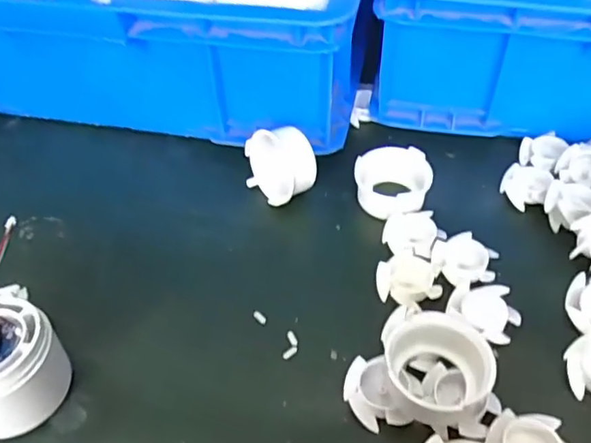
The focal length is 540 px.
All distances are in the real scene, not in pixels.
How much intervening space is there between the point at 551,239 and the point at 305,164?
7.02 inches

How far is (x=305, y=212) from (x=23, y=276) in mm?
200

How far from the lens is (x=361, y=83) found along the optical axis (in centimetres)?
48.0

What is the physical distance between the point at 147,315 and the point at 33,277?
9.0 centimetres

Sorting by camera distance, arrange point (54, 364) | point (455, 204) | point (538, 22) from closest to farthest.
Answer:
point (54, 364) → point (538, 22) → point (455, 204)

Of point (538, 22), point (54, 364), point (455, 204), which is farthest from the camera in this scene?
point (455, 204)

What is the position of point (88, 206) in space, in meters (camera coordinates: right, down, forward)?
(-0.157, -0.011, 0.412)

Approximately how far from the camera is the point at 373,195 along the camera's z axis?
39.1 cm

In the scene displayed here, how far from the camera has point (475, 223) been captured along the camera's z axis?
0.39m

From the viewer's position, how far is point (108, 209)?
409mm

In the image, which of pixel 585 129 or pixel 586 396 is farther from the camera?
pixel 585 129

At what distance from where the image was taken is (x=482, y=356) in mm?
274

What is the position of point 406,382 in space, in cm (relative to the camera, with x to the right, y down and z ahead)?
(6.0, 8.7, 29.2)

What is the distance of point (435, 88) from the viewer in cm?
42.6

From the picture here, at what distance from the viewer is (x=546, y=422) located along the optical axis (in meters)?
0.27

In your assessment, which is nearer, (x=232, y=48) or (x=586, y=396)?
(x=586, y=396)

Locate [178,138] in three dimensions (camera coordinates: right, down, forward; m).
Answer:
(-0.100, -0.072, 0.465)

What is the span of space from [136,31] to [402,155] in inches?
8.21

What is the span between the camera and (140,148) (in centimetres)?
45.7

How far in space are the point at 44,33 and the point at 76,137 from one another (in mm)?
93

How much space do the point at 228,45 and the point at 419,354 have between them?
0.796ft

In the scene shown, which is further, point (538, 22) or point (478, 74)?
point (478, 74)

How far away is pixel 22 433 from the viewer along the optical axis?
283 mm
